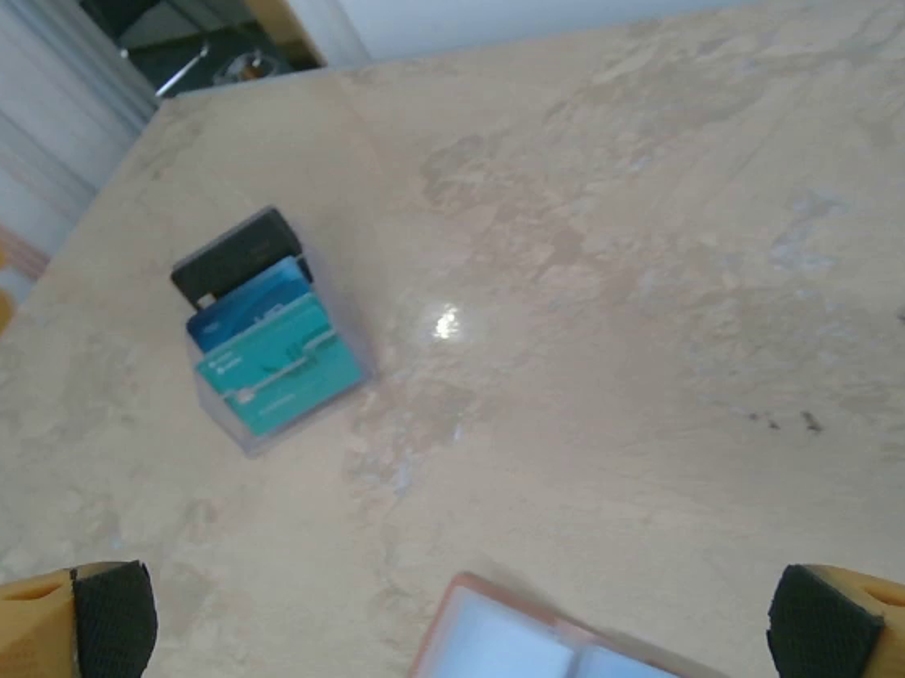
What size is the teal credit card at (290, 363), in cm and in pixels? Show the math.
Real size ≈ 8.9 cm
Endpoints: (226, 402), (338, 334)
Size in the image = sqrt((338 - 226)^2 + (402 - 334)^2) = 131 px
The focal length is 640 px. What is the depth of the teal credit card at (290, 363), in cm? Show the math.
Depth = focal length * real size / size in the image = 640 * 8.9 / 131 = 43.5 cm
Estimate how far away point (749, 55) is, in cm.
43.3
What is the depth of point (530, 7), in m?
0.598
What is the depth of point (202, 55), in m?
2.671
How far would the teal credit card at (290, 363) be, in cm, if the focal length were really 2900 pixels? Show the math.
Depth = focal length * real size / size in the image = 2900 * 8.9 / 131 = 197.0 cm
